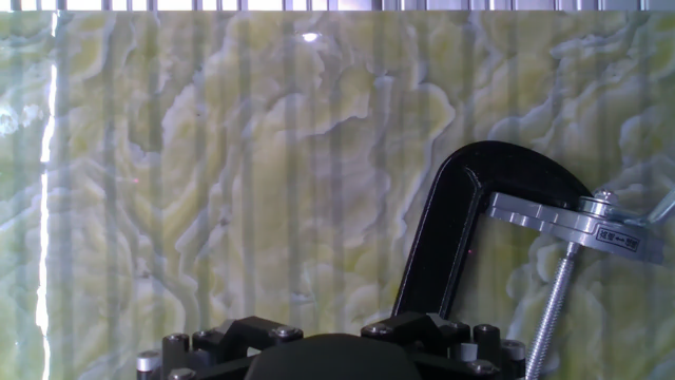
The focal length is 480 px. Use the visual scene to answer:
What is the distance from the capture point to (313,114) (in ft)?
1.362

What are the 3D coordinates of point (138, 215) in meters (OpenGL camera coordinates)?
(-0.174, -0.026, -0.411)

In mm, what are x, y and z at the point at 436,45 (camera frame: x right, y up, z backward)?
(84, 122, -417)

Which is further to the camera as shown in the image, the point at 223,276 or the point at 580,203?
the point at 223,276

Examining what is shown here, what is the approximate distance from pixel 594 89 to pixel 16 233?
0.515 metres

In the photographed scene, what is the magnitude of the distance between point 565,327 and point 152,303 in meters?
0.359

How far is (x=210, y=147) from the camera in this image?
16.26 inches

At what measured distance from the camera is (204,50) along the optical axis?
0.413 m

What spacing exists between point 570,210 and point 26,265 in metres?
0.456

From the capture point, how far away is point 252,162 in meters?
0.414

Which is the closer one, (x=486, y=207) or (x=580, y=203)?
(x=580, y=203)

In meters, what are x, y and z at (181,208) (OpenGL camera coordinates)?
(-0.137, -0.020, -0.412)

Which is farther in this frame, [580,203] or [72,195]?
[72,195]

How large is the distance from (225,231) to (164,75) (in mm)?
145

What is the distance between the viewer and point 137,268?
411 millimetres

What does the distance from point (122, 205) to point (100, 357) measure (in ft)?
0.431

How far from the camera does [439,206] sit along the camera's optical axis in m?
0.406

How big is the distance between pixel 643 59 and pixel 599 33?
0.150 ft

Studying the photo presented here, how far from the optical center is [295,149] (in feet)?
1.360

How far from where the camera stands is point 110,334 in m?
0.411

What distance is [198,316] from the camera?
0.412m
